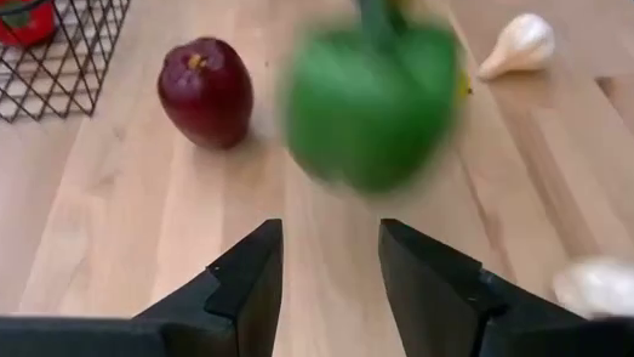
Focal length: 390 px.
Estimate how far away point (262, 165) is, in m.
0.321
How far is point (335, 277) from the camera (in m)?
0.264
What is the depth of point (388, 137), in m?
0.133
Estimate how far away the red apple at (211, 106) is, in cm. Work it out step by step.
Real span ≈ 8.4 cm
Opposite edges: (187, 44), (228, 148)
Span in the image = sqrt((228 - 187)^2 + (148 - 44)^2) = 112 px
Distance from the camera = focal length * real span / span in the image = 390 * 8.4 / 112 = 29.2 cm
